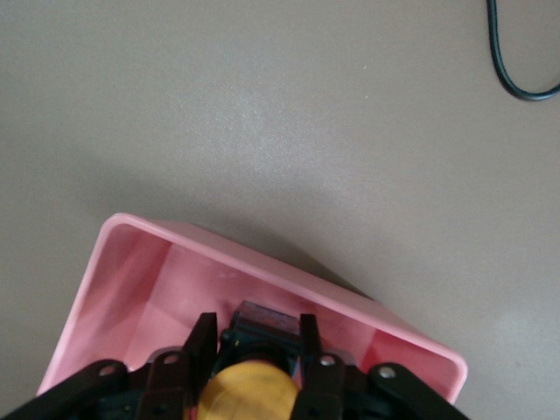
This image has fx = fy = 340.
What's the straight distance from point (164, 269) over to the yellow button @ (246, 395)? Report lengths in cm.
Straight line: 10.0 cm.
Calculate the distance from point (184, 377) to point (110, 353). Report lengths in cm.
Approximately 7.9 cm.
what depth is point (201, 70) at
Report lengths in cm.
It's 18.7 cm away.
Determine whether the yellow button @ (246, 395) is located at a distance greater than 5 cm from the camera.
yes
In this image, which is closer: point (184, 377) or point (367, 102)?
Closer: point (184, 377)
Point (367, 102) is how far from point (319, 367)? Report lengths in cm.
~14.1 cm
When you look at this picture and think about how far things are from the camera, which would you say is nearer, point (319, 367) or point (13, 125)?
It looks like point (319, 367) is nearer.
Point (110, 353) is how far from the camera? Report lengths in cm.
Somewhere near 16.5 cm.
